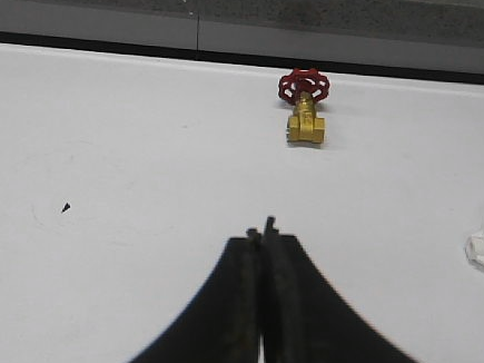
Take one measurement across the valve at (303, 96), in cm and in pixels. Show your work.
Physical size ≈ 7.1 cm
Edge pixels: (303, 70), (303, 140)
Size in pixels = 140 − 70 = 70 px
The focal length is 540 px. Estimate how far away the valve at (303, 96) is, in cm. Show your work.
Depth = focal length × physical size ÷ size in pixels = 540 × 7.1 ÷ 70 = 54.8 cm
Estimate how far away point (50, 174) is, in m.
0.461
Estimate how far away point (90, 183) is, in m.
0.458
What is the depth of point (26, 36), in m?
0.602
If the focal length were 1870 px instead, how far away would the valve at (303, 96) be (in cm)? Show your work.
Depth = focal length × physical size ÷ size in pixels = 1870 × 7.1 ÷ 70 = 189.7 cm
